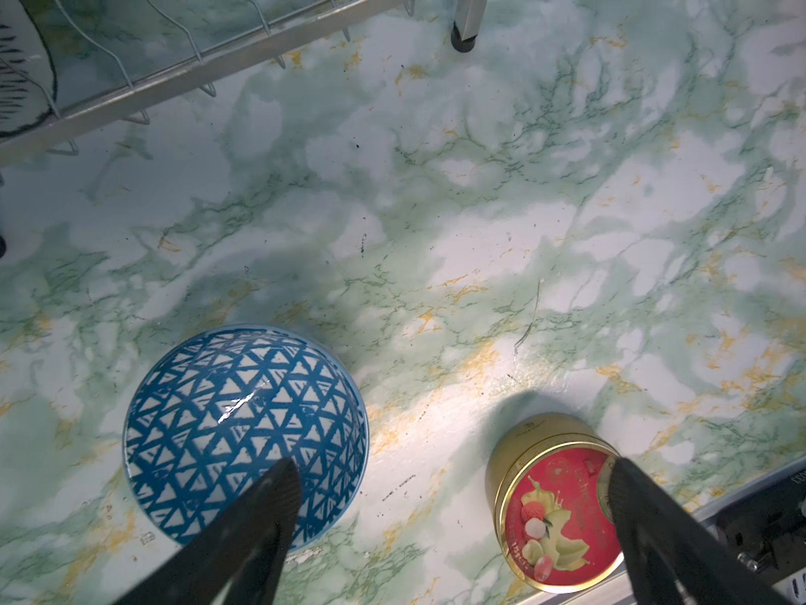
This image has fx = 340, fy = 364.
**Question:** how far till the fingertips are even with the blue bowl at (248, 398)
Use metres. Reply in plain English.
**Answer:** Ignoring sideways offset, the blue bowl at (248, 398) is ahead of the fingertips along the tool axis by 0.086 m.

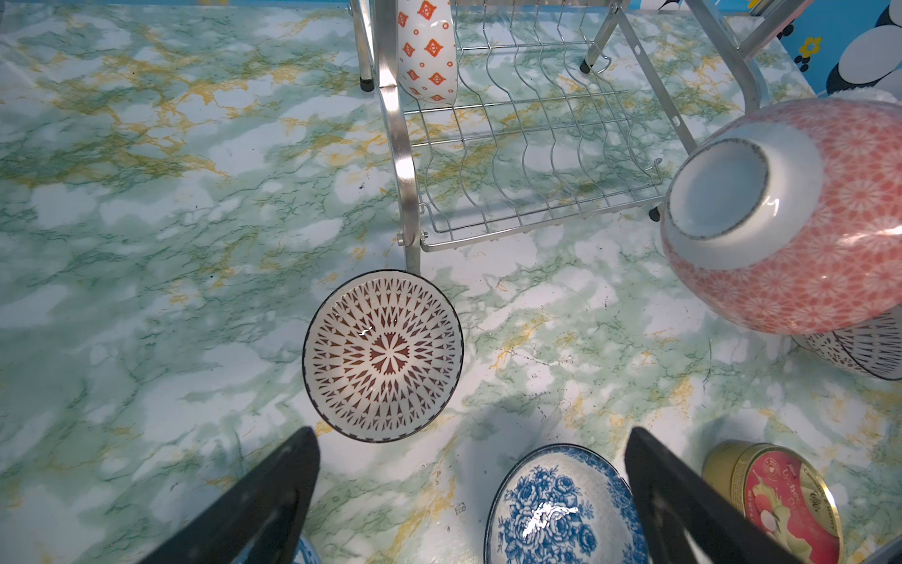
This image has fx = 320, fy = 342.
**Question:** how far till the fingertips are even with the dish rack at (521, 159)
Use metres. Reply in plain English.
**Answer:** Ignoring sideways offset, the dish rack at (521, 159) is ahead of the fingertips along the tool axis by 0.340 m.

